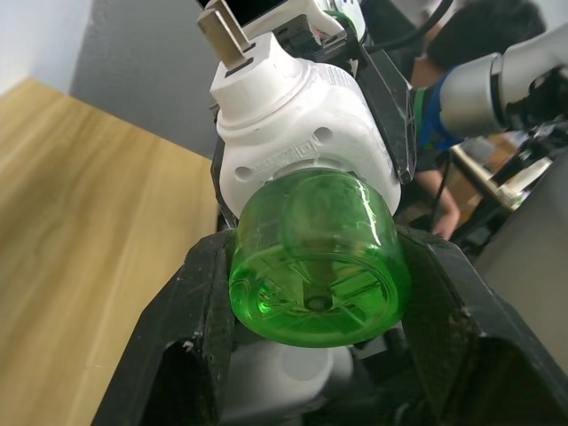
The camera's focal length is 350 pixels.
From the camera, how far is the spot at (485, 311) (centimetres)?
6.0 centimetres or so.
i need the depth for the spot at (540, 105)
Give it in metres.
0.250 metres from the camera.
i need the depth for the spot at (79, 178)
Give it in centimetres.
Somewhere near 41.1 centimetres.
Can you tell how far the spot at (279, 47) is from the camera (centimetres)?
Looks like 9.6 centimetres.
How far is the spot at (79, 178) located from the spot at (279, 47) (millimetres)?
The distance is about 398 millimetres.
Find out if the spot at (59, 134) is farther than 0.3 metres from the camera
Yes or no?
Yes
